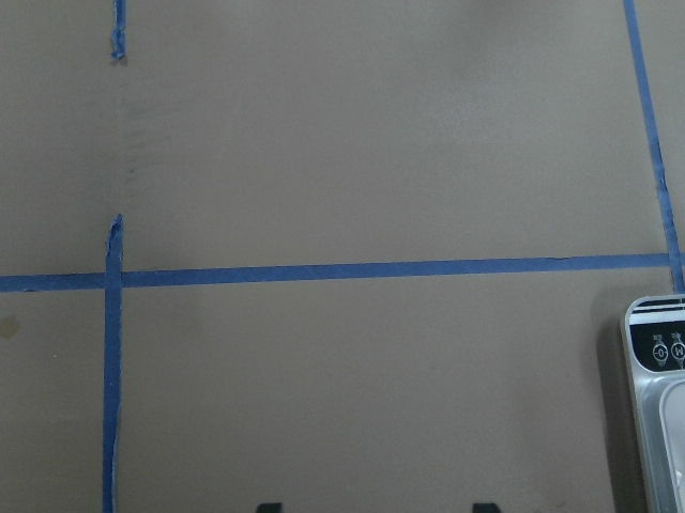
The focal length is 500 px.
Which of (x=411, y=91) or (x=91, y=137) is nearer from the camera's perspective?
(x=91, y=137)

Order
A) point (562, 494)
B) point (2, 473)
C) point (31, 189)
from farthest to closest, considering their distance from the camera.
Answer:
point (562, 494) > point (31, 189) > point (2, 473)

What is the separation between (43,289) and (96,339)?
1.77 inches

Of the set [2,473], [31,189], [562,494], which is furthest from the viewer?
[562,494]

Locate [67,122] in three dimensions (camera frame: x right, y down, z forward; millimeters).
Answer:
(-179, -89, 323)

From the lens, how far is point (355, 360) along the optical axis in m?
0.327

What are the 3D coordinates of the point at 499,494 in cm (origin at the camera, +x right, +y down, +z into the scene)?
(10.3, 15.5, 32.7)

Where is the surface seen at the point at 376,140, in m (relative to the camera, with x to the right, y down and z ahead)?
(0.024, -0.085, 0.355)

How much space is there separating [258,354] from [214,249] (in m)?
0.074

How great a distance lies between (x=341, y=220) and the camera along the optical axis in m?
0.341

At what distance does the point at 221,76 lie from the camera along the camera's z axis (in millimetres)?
344

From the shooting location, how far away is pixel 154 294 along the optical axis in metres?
0.314

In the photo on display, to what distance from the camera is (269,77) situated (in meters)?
0.350

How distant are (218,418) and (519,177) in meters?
0.268

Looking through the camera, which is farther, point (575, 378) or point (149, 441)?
point (575, 378)

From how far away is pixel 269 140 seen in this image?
1.122ft

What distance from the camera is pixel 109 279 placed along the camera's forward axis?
1.020 ft

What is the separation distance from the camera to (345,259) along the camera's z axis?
33.7cm

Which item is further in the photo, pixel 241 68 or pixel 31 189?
pixel 241 68

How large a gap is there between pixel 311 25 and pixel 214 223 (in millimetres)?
163

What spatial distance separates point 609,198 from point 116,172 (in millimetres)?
353

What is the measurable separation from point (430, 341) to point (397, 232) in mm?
78

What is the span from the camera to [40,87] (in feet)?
1.061
